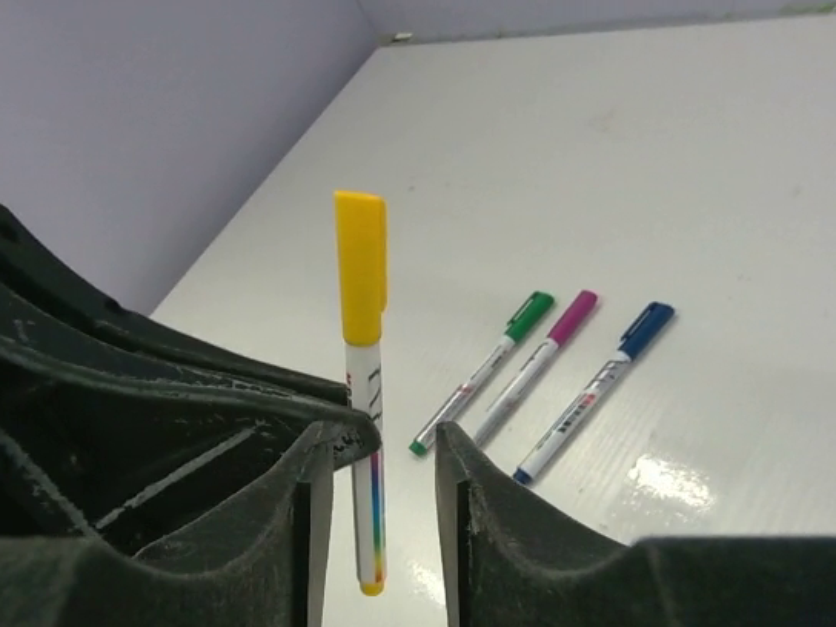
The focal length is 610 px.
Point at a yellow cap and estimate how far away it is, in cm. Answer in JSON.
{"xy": [363, 251], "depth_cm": 15.4}
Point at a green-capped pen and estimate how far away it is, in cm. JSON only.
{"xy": [537, 305], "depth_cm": 40.8}
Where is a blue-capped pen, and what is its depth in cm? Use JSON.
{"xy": [652, 320], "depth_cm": 36.0}
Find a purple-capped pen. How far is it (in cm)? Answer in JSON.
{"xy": [509, 400], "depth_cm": 37.9}
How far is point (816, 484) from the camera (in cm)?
28.1
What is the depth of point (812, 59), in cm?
42.5
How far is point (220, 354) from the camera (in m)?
0.174
